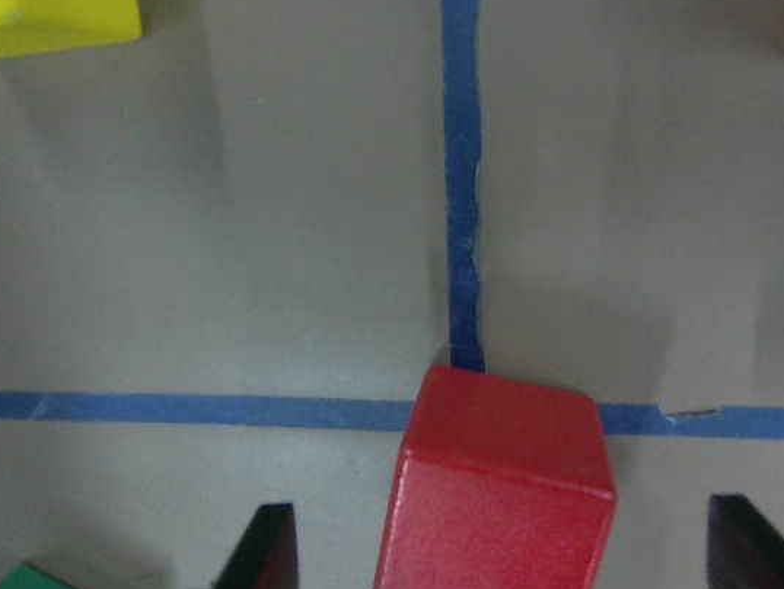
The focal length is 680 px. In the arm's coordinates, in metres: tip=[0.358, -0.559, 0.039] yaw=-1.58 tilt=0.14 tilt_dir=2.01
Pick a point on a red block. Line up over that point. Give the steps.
Red block: at (504, 499)
Going straight down, the gripper lands at: (497, 513)
Offset right in the picture ≈ 0.003 m
Offset up in the picture ≈ 0.008 m
Picture right, in the arm's axes = (cos(yaw), sin(yaw)) = (cos(-1.58), sin(-1.58)) = (-0.009, -1.000)
Picture up, in the arm's axes = (-sin(yaw), cos(yaw)) = (1.000, -0.009)
Move = offset right × picture right + offset up × picture up = 0.003 × (-0.009, -1.000) + 0.008 × (1.000, -0.009) = (0.008, -0.003) m
Target = tip + move = (0.358, -0.559) + (0.008, -0.003) = (0.366, -0.562) m
Distance to move = √(0.008² + (-0.003)²) = 0.009 m
Lined up before moving (within 0.02 m)? 0.009 < 0.02, so yes
